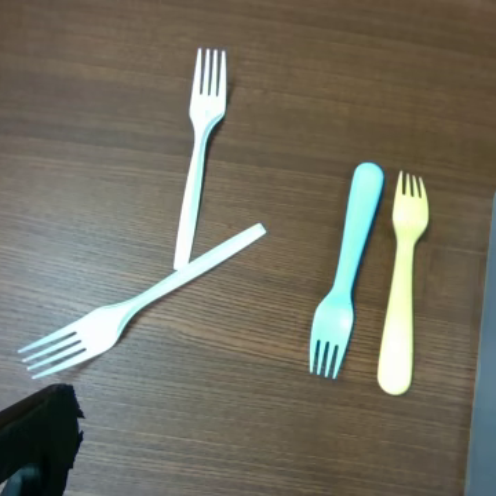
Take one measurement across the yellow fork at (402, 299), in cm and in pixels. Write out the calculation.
True size ≈ 15.8 cm
Endpoints: (393, 394), (414, 176)
Size in pixels = √((414 − 393)² + (394 − 176)²) = 219 px
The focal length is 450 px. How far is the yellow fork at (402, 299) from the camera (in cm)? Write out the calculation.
Distance from the camera = focal length × true size / size in pixels = 450 × 15.8 / 219 = 32.5 cm
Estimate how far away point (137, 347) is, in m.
0.283
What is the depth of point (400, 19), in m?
0.389
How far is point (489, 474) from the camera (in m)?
0.256
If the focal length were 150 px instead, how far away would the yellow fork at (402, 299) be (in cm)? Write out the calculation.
Distance from the camera = focal length × true size / size in pixels = 150 × 15.8 / 219 = 10.8 cm
